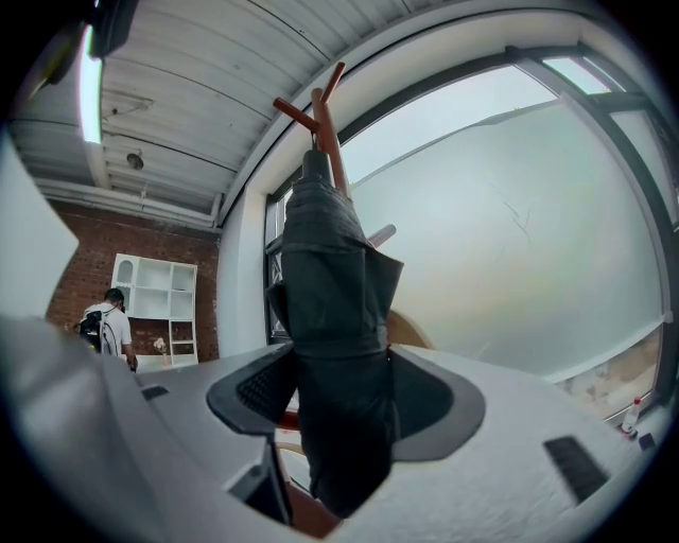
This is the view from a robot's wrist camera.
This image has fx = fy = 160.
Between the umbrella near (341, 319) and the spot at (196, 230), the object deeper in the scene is the spot at (196, 230).
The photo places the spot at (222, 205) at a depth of 186 centimetres.
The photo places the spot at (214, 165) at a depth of 138 centimetres.
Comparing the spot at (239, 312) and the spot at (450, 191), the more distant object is the spot at (239, 312).
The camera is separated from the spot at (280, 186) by 160 centimetres.
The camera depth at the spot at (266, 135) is 108 centimetres.
